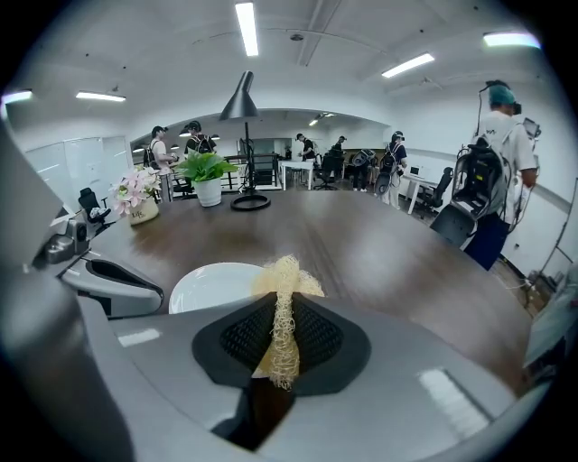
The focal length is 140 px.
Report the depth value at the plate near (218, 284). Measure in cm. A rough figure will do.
16 centimetres.
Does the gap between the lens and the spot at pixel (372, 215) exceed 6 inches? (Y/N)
Y.
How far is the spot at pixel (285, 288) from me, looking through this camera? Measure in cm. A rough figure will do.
11 centimetres.
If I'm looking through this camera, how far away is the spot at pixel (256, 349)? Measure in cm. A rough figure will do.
8 centimetres.
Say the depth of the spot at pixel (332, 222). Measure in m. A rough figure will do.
0.34 metres.
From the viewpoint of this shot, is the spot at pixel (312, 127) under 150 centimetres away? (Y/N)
N.
